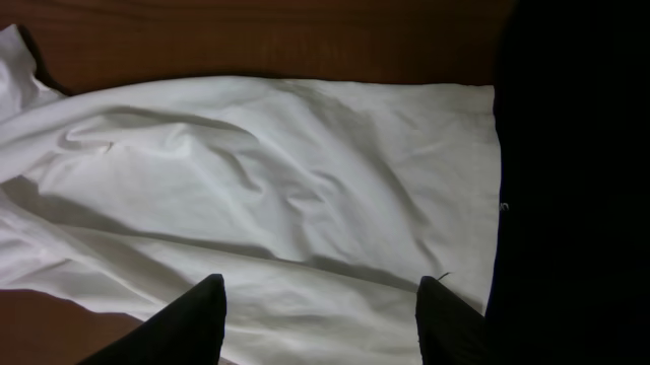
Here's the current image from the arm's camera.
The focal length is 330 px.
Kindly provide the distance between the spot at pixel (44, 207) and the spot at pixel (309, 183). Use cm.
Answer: roughly 26.3 cm
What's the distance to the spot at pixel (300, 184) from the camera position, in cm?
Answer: 28.3 cm, roughly.
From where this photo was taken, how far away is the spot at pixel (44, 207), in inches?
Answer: Looks like 12.5 in.
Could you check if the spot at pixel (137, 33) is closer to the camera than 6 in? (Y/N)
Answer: N
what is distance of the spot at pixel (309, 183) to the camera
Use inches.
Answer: About 11.1 in from the camera.
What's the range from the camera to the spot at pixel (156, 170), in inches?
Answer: 11.9 in.
